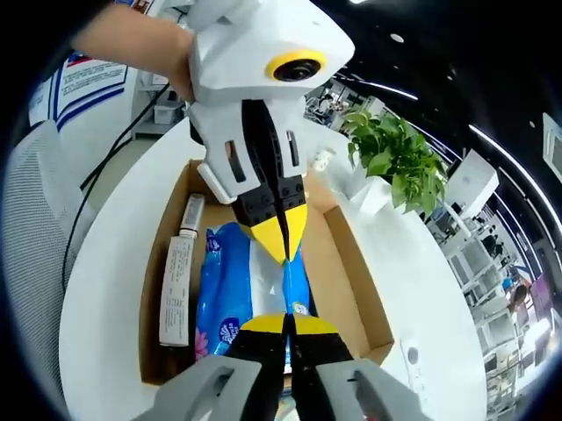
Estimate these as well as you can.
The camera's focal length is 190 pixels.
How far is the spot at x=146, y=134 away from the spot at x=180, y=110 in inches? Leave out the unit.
21.8
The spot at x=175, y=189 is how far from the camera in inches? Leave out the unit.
7.7
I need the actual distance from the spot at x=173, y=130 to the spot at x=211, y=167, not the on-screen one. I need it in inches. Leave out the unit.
23.1
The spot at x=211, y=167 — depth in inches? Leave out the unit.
3.8
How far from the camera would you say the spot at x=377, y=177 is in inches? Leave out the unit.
17.8
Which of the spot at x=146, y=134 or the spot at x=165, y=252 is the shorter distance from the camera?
spot at x=165, y=252
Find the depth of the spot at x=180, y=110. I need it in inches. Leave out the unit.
67.8
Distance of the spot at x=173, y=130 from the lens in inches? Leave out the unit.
18.6
